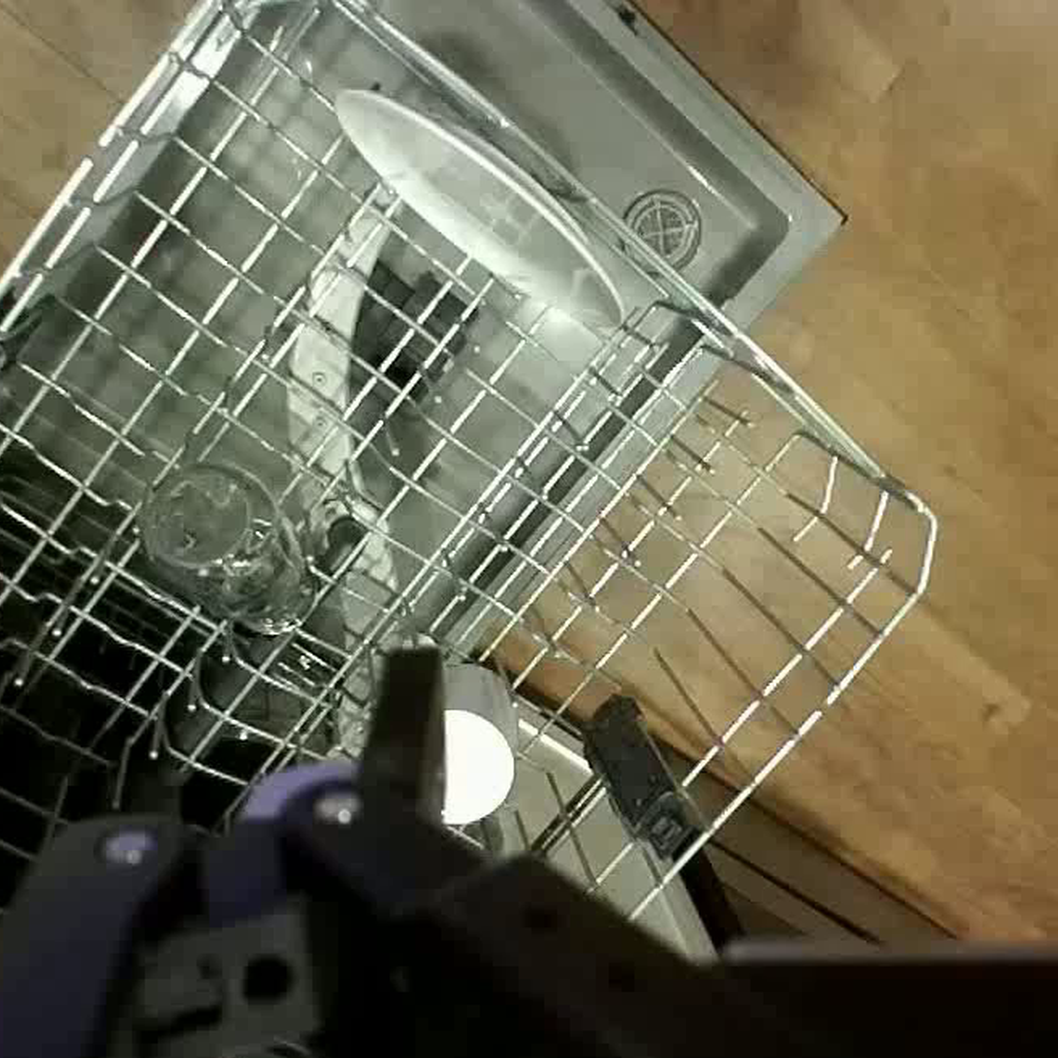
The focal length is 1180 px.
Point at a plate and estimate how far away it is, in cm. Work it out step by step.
Position in the image: (525, 247)
Endpoints: (346, 91), (622, 318)
Apparent size = sqrt((622 - 346)^2 + (318 - 91)^2) = 357 px
Actual size ≈ 18.8 cm
Distance from the camera = focal length * actual size / apparent size = 1180 * 18.8 / 357 = 62.1 cm
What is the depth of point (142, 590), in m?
0.811
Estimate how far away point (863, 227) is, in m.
1.385
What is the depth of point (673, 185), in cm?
114.3
